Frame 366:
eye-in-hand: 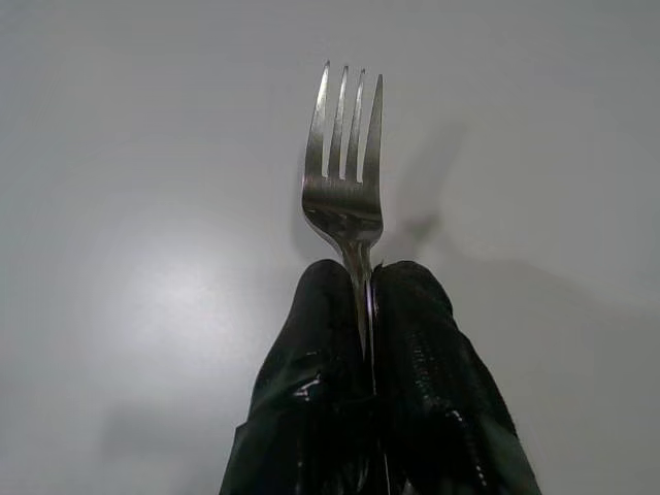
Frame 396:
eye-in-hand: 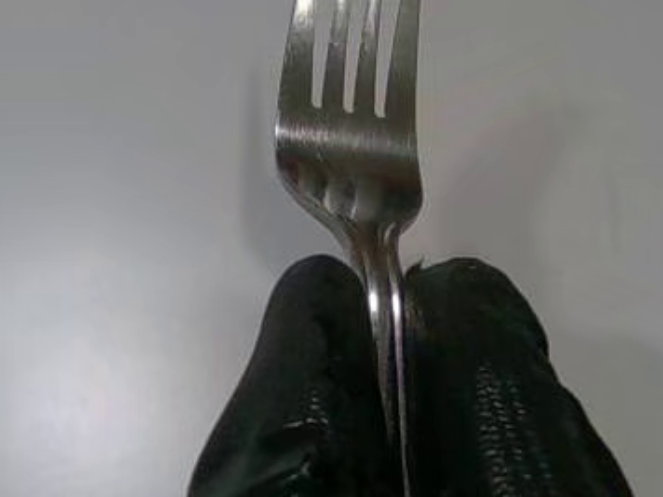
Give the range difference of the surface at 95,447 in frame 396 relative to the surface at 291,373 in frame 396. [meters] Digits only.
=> 0.06
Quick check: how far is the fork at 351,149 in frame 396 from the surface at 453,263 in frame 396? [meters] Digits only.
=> 0.03
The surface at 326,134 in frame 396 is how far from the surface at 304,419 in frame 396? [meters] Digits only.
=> 0.06
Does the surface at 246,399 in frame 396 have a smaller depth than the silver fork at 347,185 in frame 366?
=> yes
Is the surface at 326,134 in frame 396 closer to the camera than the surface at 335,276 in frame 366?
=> no
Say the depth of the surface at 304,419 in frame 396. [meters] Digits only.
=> 0.07
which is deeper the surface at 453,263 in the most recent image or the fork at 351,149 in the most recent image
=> fork at 351,149 in the most recent image
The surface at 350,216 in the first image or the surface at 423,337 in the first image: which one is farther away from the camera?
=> surface at 350,216 in the first image
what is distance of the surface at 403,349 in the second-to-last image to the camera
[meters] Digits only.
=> 0.07
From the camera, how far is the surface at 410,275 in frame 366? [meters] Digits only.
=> 0.09
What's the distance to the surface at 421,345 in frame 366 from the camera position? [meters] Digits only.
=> 0.07
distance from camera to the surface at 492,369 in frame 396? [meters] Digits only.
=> 0.07
